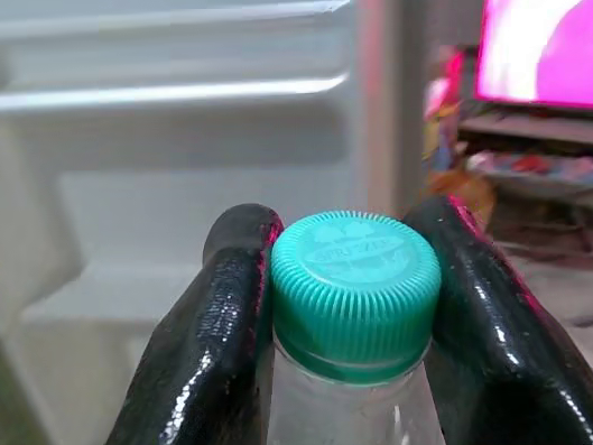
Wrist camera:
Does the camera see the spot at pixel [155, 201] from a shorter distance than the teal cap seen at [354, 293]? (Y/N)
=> N.
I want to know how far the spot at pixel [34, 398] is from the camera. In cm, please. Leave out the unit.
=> 50
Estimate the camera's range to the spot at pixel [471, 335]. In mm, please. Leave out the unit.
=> 64
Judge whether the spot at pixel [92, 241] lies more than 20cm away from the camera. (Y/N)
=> Y.
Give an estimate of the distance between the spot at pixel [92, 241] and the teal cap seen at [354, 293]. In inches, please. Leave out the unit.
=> 18
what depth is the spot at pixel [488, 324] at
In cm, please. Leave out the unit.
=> 6
